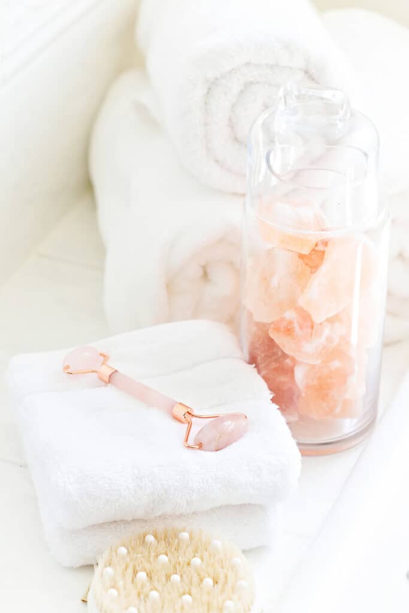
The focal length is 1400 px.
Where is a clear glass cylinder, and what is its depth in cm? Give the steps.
Location: (317, 267)
Edges: (308, 90), (323, 451)
Apparent size = sqrt((323 - 308)^2 + (451 - 90)^2) = 361 px
True size: about 26.0 cm
Distance = focal length * true size / apparent size = 1400 * 26.0 / 361 = 100.8 cm
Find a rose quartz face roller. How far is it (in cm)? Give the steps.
Location: (176, 409)
Edges: (68, 354), (237, 439)
Apparent size = sqrt((237 - 68)^2 + (439 - 354)^2) = 189 px
True size: about 13.1 cm
Distance = focal length * true size / apparent size = 1400 * 13.1 / 189 = 97.0 cm
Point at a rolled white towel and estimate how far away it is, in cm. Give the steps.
Location: (158, 221)
Edges: (114, 85), (189, 316)
Apparent size = sqrt((189 - 114)^2 + (316 - 85)^2) = 243 px
True size: about 19.3 cm
Distance = focal length * true size / apparent size = 1400 * 19.3 / 243 = 111.2 cm
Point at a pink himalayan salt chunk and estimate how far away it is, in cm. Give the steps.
Location: (274, 369)
Edges: (251, 321), (296, 419)
Apparent size = sqrt((296 - 251)^2 + (419 - 321)^2) = 108 px
True size: about 7.9 cm
Distance = focal length * true size / apparent size = 1400 * 7.9 / 108 = 102.4 cm
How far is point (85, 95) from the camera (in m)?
1.264
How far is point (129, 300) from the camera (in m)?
1.110
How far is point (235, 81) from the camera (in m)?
1.047
